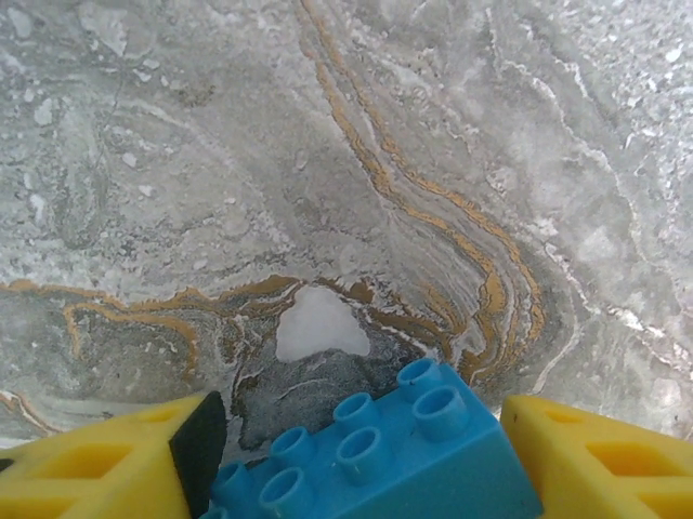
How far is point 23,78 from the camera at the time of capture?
8.4cm

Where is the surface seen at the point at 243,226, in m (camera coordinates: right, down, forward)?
(-0.024, -0.007, 0.092)

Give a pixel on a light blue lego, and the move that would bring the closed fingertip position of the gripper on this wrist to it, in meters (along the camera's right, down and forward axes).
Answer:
(422,470), offset (0.010, 0.000, -0.023)

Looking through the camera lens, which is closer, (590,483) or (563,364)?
(590,483)

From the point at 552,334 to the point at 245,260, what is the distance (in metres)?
0.08

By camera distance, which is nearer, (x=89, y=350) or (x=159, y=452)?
(x=159, y=452)

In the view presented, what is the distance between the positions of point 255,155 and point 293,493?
0.07 meters

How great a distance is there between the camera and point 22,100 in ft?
0.28

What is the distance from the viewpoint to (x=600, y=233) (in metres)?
0.10

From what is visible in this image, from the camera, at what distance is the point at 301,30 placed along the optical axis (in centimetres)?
8.8

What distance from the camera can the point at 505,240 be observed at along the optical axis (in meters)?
0.10

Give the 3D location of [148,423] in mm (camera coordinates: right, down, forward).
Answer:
(-36, 29, 75)

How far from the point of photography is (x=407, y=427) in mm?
81

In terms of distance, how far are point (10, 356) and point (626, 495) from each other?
116 mm

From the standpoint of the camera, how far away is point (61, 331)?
9.2cm

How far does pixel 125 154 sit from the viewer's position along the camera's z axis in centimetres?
8.8
